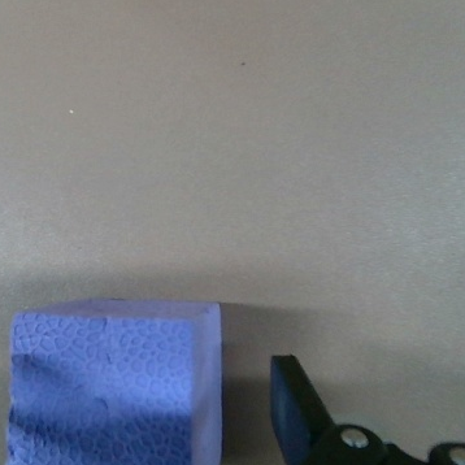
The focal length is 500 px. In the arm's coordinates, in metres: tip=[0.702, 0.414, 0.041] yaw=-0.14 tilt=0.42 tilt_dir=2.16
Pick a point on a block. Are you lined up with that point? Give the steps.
Block: at (116, 387)
Spot straight below the gripper: (124, 364)
Error right in the image ≈ 0.003 m
Error up in the image ≈ -0.004 m
Image right, in the arm's axes = (cos(yaw), sin(yaw)) = (cos(-0.14), sin(-0.14)) = (0.990, -0.140)
Image up, in the arm's axes = (-sin(yaw), cos(yaw)) = (0.140, 0.990)
Move = error right × image right + error up × image up = 0.003 × (0.990, -0.140) + (-0.004) × (0.140, 0.990) = (0.002, -0.004) m
Goal = tip + move = (0.702, 0.414) + (0.002, -0.004) = (0.704, 0.410) m
Distance to move = √(0.002² + (-0.004)²) = 0.004 m
Lined up (within 0.02 m)? 0.004 < 0.02, so yes
